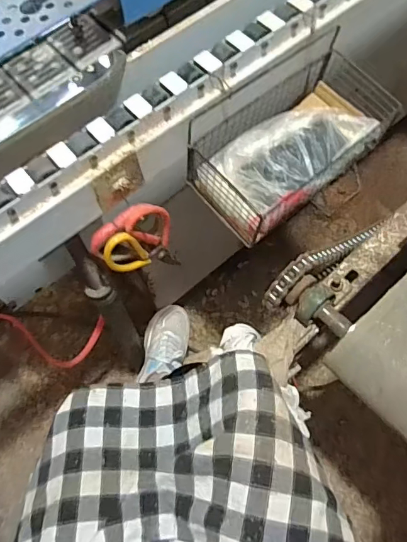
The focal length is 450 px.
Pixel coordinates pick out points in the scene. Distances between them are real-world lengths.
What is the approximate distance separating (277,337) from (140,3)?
47.1cm

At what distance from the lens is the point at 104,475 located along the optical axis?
0.553m

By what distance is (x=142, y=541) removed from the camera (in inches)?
20.77

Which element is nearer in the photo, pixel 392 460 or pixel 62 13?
pixel 62 13

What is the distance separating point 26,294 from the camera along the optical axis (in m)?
0.731

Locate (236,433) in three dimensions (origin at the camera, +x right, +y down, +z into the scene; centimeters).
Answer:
(3.8, 18.4, 51.4)

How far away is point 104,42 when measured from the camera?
0.537m

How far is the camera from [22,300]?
73.0 centimetres

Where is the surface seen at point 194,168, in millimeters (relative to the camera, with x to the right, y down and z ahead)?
(-11, -133, 587)

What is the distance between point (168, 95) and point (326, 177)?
0.796 feet

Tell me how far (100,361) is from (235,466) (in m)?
0.868

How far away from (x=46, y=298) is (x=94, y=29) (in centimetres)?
98.0

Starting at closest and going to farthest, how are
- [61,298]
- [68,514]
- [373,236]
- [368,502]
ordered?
[68,514] < [373,236] < [368,502] < [61,298]

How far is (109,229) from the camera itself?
564 mm

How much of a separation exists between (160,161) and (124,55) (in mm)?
127

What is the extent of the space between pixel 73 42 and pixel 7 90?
0.328ft

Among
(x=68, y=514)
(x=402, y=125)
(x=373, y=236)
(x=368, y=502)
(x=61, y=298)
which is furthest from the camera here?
(x=402, y=125)

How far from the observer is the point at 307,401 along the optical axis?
124.2cm

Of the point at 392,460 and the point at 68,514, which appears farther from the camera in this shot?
the point at 392,460

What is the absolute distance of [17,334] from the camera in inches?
53.24

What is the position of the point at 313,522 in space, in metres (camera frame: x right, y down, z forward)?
(0.117, 0.268, 0.484)

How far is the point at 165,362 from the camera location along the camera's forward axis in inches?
35.50
